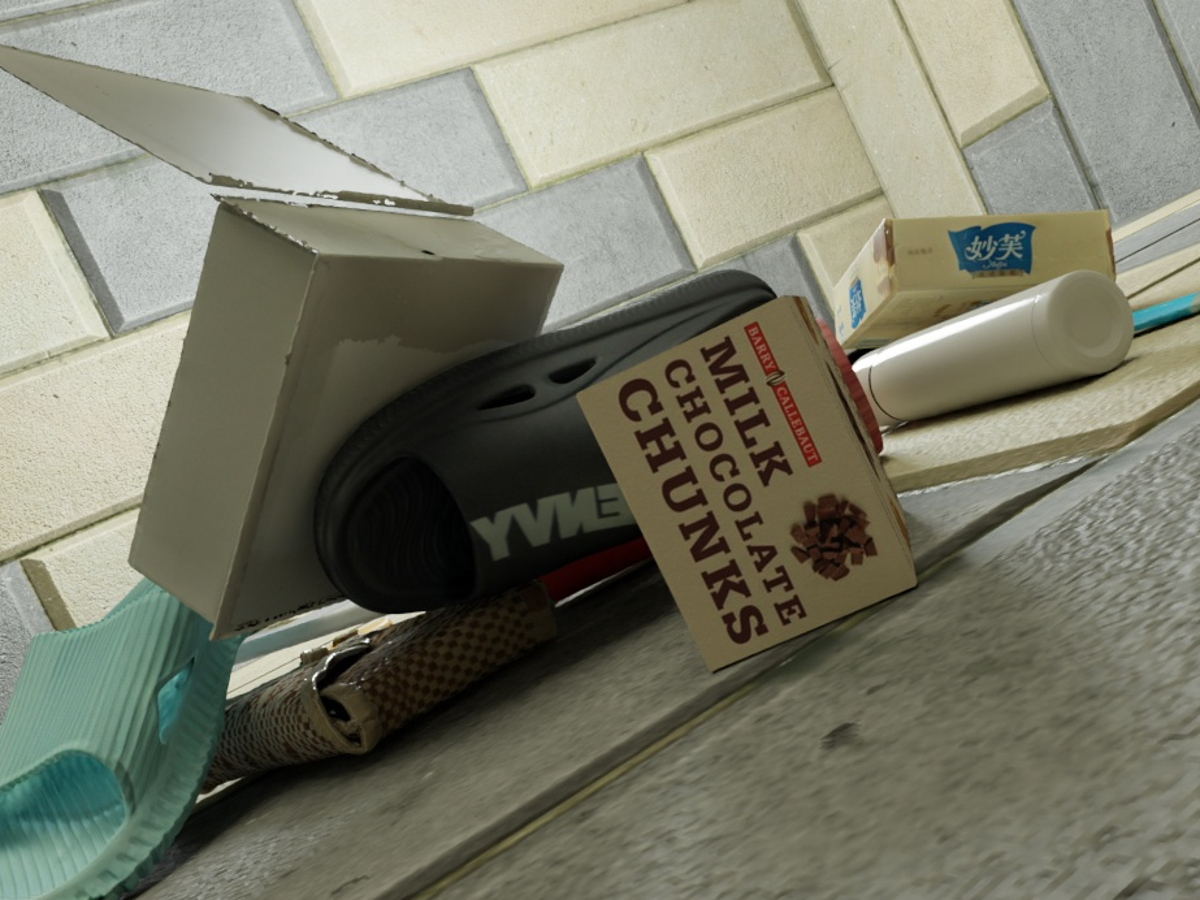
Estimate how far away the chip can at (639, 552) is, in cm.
67.7
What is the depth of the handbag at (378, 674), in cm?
57.1
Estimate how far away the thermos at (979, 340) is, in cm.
68.9
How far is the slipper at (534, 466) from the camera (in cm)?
53.8
